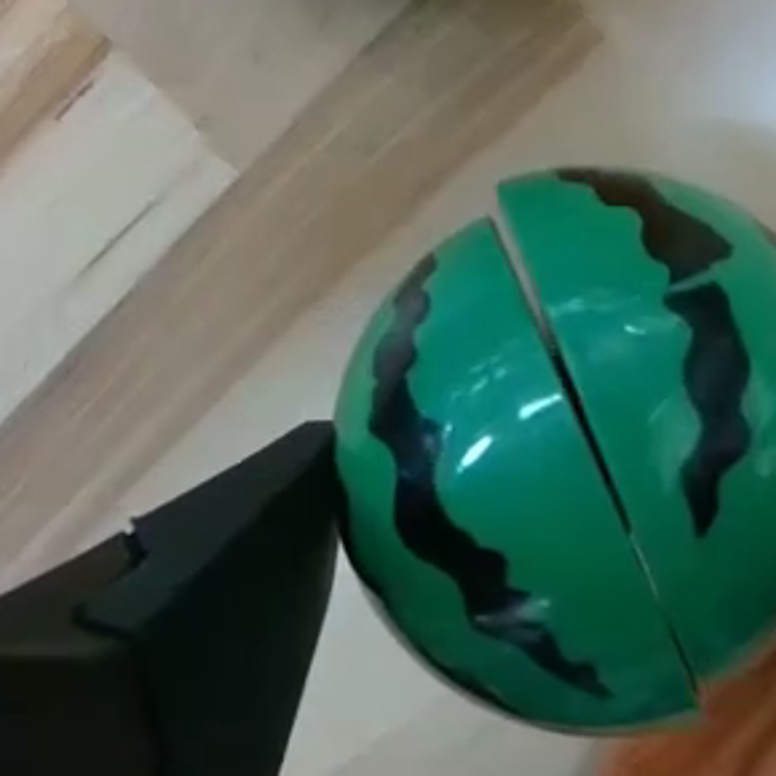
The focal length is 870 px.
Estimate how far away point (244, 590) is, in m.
0.077
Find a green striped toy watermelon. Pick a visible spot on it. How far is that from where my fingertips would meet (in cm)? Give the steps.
Where the fingertips would meet: at (585, 461), depth ≈ 11.0 cm
Green striped toy watermelon: at (608, 437), depth ≈ 7.7 cm
Forward = object depth - fingertip depth = 7.7 - 11.0 = -3.3 cm
Right of the fingertips ≈ -0.1 cm
Down from the fingertips ≈ -0.8 cm
Distance = √(forward² + right² + down²) = √((-3.3)² + (-0.1)² + (-0.8)²) = 3.4 cm
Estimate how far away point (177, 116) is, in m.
0.128
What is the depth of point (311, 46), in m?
0.124
